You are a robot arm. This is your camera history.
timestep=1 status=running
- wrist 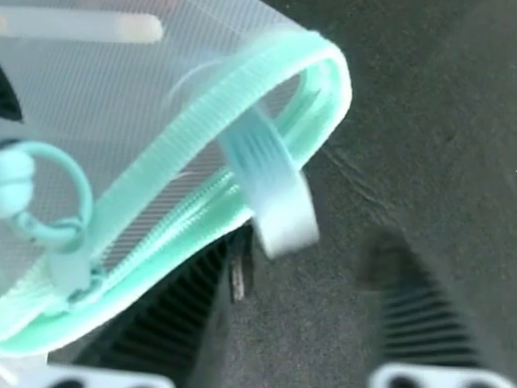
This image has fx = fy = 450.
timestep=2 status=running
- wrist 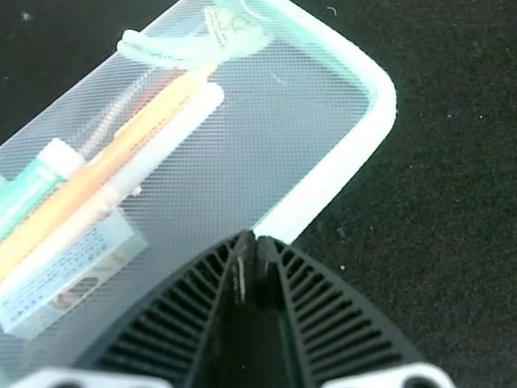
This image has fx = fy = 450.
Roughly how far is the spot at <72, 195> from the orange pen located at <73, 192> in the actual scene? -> 0.001 metres or so.
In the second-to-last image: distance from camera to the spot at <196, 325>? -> About 0.102 metres.
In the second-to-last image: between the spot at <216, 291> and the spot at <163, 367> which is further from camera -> It would be the spot at <216, 291>.
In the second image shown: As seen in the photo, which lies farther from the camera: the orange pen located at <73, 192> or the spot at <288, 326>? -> The farther one is the orange pen located at <73, 192>.
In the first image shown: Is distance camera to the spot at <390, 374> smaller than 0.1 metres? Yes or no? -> yes
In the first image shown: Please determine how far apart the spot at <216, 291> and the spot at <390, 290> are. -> About 0.041 metres apart.
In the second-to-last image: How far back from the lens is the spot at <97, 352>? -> The spot at <97, 352> sits about 0.089 metres away.
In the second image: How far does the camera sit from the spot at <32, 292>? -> Its depth is about 0.186 metres.
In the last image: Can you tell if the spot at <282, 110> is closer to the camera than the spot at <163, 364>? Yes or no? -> no
